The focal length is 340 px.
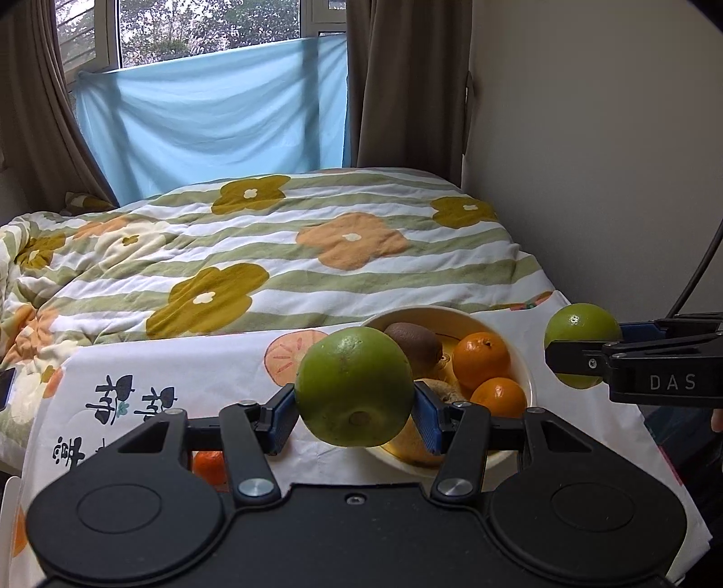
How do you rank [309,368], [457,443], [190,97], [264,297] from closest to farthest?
[457,443] → [309,368] → [264,297] → [190,97]

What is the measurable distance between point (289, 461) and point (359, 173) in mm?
1108

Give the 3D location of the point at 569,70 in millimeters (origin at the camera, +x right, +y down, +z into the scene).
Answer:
(618, -701, 629)

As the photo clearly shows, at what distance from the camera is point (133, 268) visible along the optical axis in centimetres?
80.6

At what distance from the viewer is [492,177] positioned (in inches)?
46.68

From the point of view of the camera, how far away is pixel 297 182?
112.6 cm

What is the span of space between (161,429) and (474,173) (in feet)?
4.878

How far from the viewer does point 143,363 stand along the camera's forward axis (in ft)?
1.145

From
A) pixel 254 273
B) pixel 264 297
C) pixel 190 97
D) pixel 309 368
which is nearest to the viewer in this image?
pixel 309 368

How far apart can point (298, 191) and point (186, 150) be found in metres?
0.701

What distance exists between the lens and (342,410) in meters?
0.120

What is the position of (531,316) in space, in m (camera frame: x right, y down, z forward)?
(0.238, 0.004, 0.414)

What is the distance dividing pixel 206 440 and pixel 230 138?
156.7cm

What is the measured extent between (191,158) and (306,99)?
1.939 feet

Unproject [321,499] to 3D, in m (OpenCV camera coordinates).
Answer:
(-0.007, 0.037, 0.060)

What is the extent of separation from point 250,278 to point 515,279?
2.069ft

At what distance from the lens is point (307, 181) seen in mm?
1134

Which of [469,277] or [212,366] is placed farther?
[469,277]

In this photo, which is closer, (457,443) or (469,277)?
(457,443)

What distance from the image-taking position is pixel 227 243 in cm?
87.7

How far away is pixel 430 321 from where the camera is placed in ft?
1.241

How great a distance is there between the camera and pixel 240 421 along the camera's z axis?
0.306ft

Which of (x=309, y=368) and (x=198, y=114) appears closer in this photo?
(x=309, y=368)
